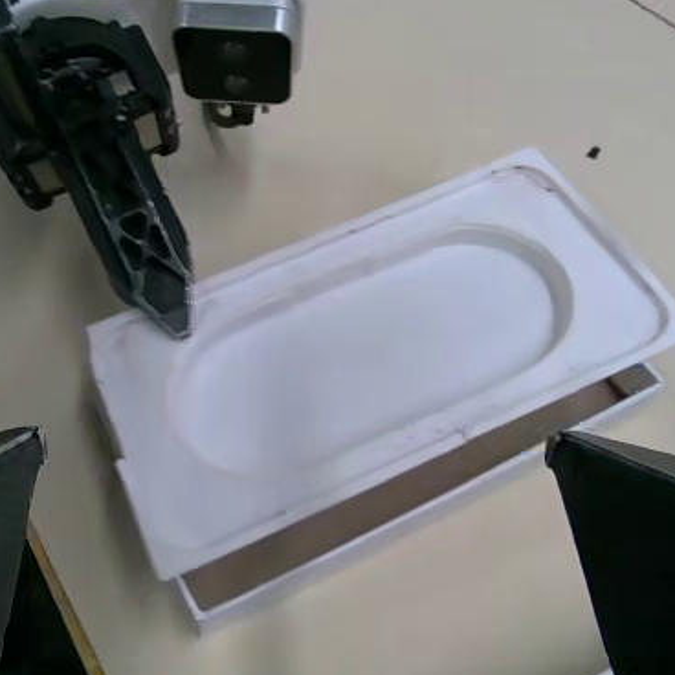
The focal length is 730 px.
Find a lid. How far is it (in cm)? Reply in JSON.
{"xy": [349, 356], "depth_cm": 23.3}
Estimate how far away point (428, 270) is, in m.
0.246
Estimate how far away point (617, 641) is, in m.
0.084
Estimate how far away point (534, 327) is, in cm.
23.0
